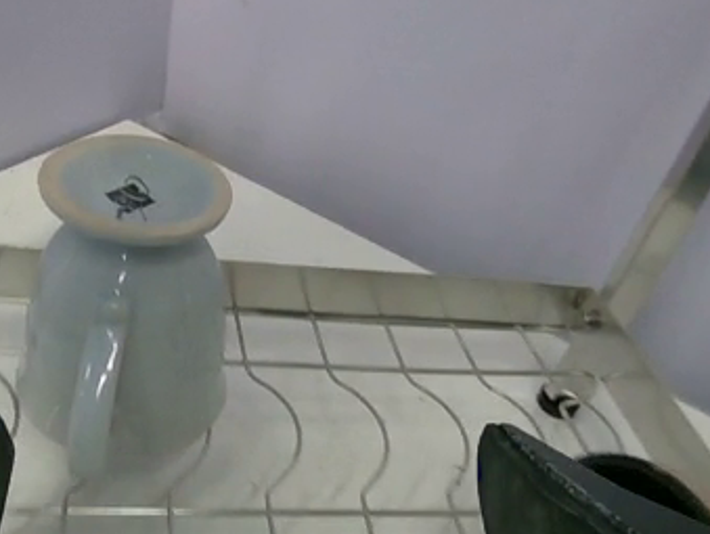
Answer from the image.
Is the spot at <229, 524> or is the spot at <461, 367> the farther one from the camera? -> The spot at <461, 367>
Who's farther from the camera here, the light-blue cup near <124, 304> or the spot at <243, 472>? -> The spot at <243, 472>
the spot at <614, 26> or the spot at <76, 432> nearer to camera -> The spot at <76, 432>
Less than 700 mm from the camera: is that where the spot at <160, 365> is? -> Yes
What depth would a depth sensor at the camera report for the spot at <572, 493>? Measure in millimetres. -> 107 mm
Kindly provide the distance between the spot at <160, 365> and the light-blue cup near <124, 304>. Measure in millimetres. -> 29 mm
